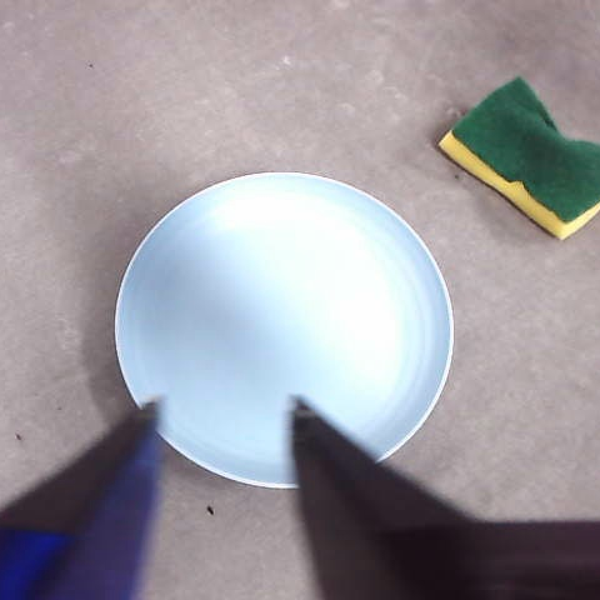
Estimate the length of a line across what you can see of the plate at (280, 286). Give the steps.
Actual span ≈ 19.9 cm
Edges: (124, 374), (441, 278)
Apparent span = √((441 - 124)² + (374 - 278)²) = 331 px
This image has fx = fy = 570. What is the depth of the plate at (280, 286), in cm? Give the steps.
Distance = focal length · actual span / apparent span = 570 · 19.9 / 331 = 34.3 cm
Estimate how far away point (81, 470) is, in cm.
9.4
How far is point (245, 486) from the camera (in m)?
0.328
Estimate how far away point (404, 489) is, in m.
0.087
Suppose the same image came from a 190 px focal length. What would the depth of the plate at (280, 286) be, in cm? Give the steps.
Distance = focal length · actual span / apparent span = 190 · 19.9 / 331 = 11.4 cm
